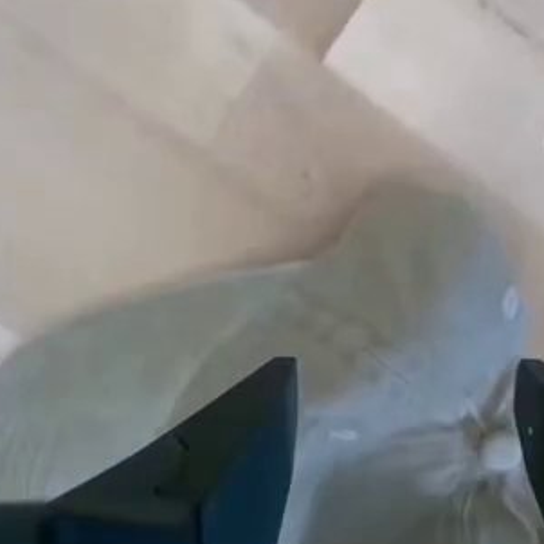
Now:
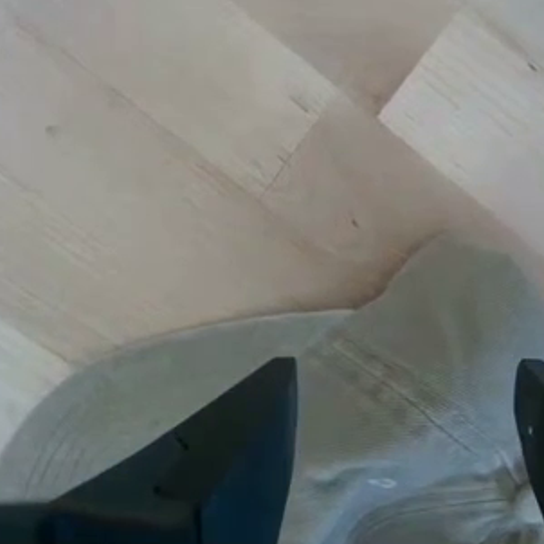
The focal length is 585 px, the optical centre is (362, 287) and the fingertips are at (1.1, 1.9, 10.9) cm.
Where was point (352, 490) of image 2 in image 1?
[312, 443]
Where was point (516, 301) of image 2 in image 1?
[473, 248]
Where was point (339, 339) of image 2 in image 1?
[293, 293]
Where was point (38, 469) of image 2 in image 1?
out of view
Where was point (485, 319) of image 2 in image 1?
[441, 266]
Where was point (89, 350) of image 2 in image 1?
[37, 317]
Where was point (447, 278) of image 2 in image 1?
[405, 227]
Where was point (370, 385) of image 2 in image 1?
[321, 334]
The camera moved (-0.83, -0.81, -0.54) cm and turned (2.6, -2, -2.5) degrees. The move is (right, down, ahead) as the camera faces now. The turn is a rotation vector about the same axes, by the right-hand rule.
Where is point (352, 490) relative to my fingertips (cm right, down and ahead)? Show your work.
Same point in image 1: (312, 443)
Lens distortion: small
Corrected for the turn = (312, 443) rotated by (-2.6, 2, 2.5) degrees = (325, 469)
Disparity in x = 325 - 352 = -27 px
Pixels from centre = 325 - 362 = -37 px
Depth = (focal length · move right - pixels from centre · move ahead) / disparity = (585 · (-0.83) - (-37) · (-0.54)) / (-27) = (-485.55 - 19.98) / (-27) = -505.53 / (-27) = 18.7 cm
Right of the camera = (x - centre x) · depth / focal length = (352 - 362) · 18.7 / 585 = -0.3 cm
Down from the camera = (y - centre y) · depth / focal length = (490 - 287) · 18.7 / 585 = 6.5 cm
Offset = (right, down, depth) - fingertips = (-0.3, 6.5, 18.7) - (1.1, 1.9, 10.9) = (-1.4, 4.6, 7.8) cm
Between the fingers? no
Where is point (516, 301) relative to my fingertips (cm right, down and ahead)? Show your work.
Same point in image 1: (473, 248)
Lens distortion: small
Corrected for the turn = (473, 248) rotated by (-2.6, 2, 2.5) degrees = (495, 280)
Disparity in x = 495 - 516 = -21 px
Pixels from centre = 495 - 362 = 133 px
Depth = (focal length · move right - pixels from centre · move ahead) / disparity = (585 · (-0.83) - 133 · (-0.54)) / (-21) = (-485.55 - (-71.82)) / (-21) = -413.73 / (-21) = 19.7 cm
Right of the camera = (x - centre x) · depth / focal length = (516 - 362) · 19.7 / 585 = 5.2 cm
Down from the camera = (y - centre y) · depth / focal length = (301 - 287) · 19.7 / 585 = 0.5 cm
Offset = (right, down, depth) - fingertips = (5.2, 0.5, 19.7) - (1.1, 1.9, 10.9) = (4.1, -1.4, 8.8) cm
Between the fingers? no
